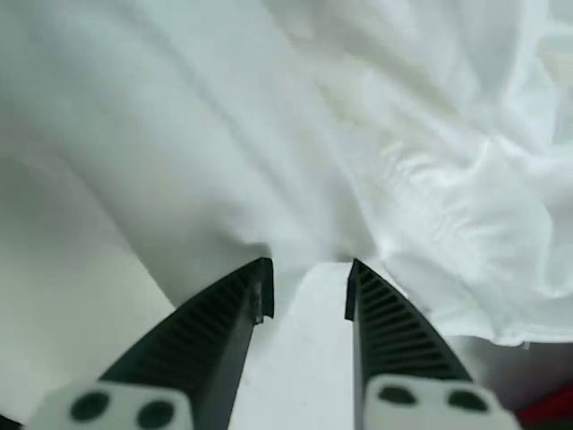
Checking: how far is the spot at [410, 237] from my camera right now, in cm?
The camera is 14.7 centimeters from the spot at [410, 237].
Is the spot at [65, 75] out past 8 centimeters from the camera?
yes
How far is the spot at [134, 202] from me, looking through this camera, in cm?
The spot at [134, 202] sits about 14.8 centimeters away.
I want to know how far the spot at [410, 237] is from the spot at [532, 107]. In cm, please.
Looks like 5.6 centimeters.
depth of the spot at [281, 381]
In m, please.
About 0.198 meters from the camera.
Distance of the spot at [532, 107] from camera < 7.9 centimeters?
no
